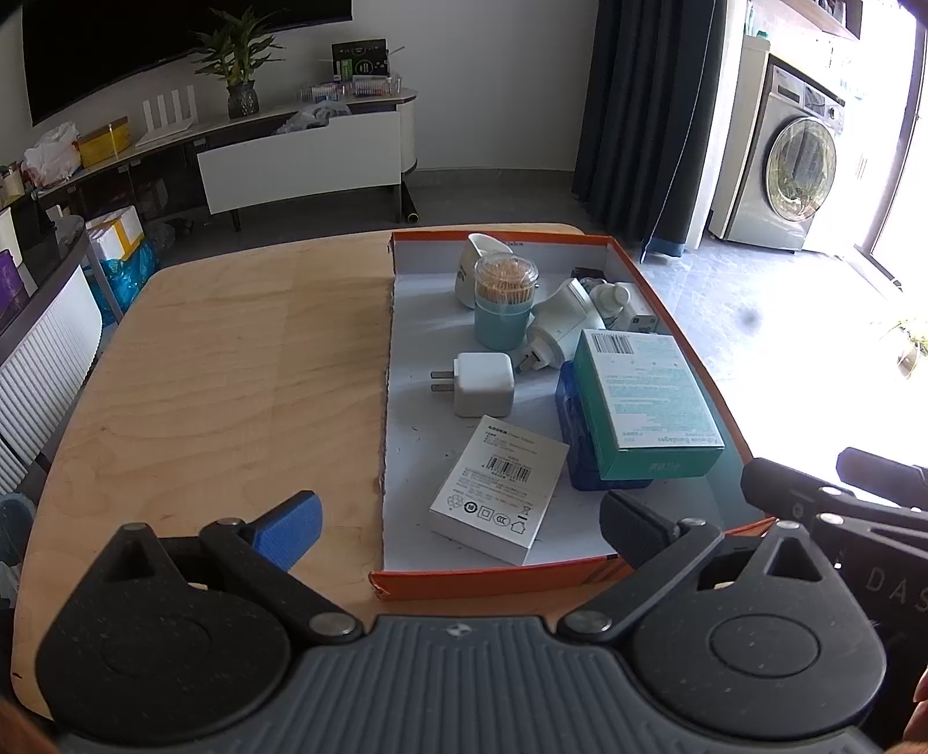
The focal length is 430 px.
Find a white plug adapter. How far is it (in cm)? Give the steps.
Pixel: (481, 383)
Opposite edges: (472, 352), (472, 417)
Size in the image = 417 - 352 = 65 px
Real size ≈ 4.3 cm
Distance from the camera = focal length * real size / size in the image = 430 * 4.3 / 65 = 28.4 cm
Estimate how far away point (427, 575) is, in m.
0.183
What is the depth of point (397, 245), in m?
0.394
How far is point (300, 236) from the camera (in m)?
1.265
